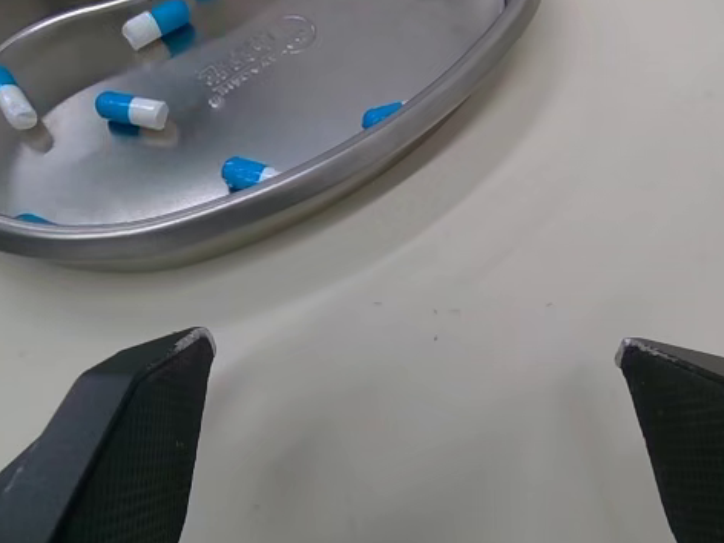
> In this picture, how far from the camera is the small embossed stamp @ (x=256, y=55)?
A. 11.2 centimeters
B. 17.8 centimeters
B
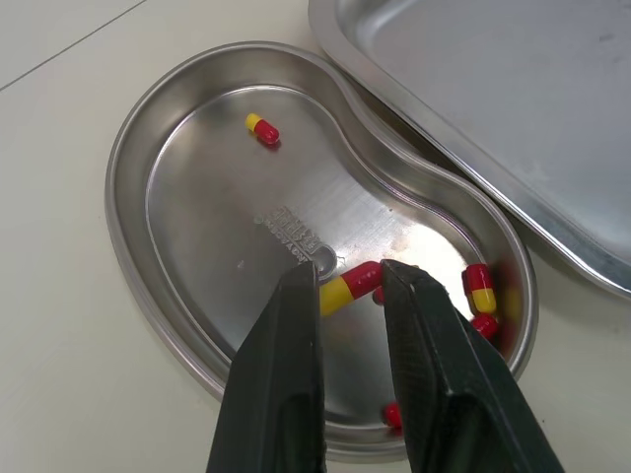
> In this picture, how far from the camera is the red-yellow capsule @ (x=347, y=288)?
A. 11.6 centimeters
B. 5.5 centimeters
A
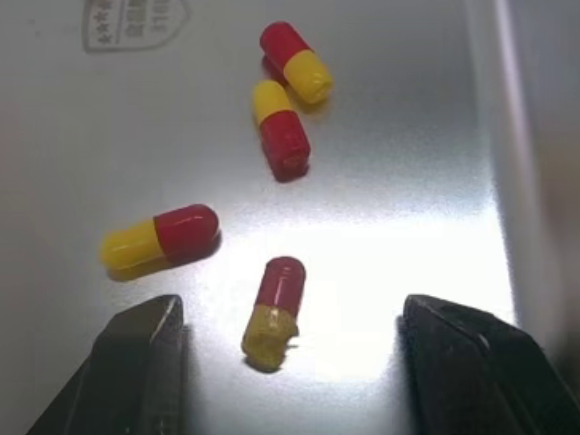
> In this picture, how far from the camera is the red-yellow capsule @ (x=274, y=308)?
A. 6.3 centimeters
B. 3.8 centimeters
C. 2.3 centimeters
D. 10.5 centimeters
D
